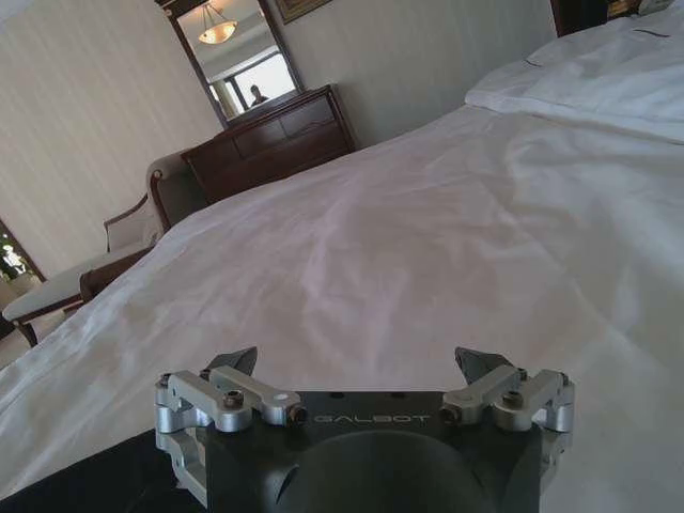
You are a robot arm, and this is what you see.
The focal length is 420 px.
lens-to-pixel x=565, y=228 distance: 39.5 cm.
pixel x=611, y=164 distance from lens: 44.5 cm.
pixel x=517, y=151 distance from lens: 62.0 cm.
pixel x=150, y=47 observed depth: 312.6 cm.
pixel x=52, y=392 observed depth: 51.6 cm.
more remote of pixel x=270, y=337 and pixel x=136, y=249: Pixel x=136, y=249.
